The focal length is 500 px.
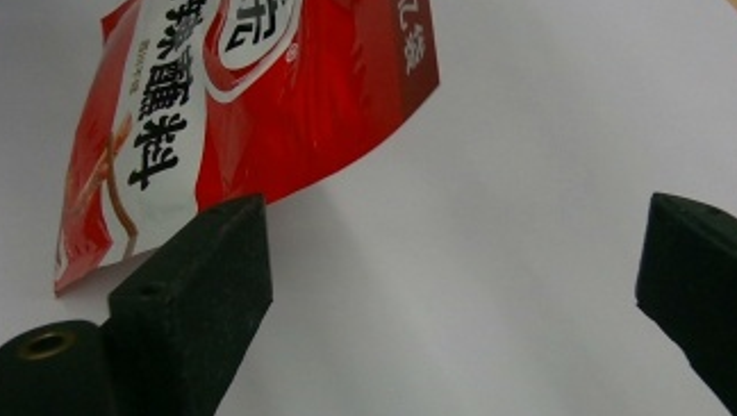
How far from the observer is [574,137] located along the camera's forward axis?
0.881 ft

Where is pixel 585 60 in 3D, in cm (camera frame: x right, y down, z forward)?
(13.3, -9.1, 28.8)

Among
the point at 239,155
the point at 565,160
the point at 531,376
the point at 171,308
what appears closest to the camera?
the point at 171,308

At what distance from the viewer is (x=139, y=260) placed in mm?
233

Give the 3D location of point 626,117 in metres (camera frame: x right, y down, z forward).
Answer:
(0.151, -0.053, 0.275)

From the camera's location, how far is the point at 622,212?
25.3cm

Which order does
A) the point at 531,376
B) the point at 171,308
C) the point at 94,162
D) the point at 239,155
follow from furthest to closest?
the point at 531,376, the point at 94,162, the point at 239,155, the point at 171,308

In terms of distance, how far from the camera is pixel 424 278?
238mm

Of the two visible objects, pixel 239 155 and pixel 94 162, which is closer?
pixel 239 155

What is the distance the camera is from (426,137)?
10.44 inches

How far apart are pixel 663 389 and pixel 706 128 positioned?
0.509 ft

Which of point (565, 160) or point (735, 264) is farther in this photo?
point (565, 160)

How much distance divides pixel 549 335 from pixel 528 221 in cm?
5.7

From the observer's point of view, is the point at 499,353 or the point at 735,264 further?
the point at 499,353

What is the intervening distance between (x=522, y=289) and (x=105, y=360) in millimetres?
202

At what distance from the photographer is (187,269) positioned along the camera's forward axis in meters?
0.072

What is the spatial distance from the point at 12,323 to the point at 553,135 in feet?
0.899

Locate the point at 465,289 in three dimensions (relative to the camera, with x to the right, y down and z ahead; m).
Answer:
(0.047, 0.039, 0.237)

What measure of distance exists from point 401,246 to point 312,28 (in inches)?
5.42

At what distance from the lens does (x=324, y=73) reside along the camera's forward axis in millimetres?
123

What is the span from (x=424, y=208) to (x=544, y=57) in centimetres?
12.5

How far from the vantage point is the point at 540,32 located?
294 mm

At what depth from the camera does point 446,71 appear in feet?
0.922
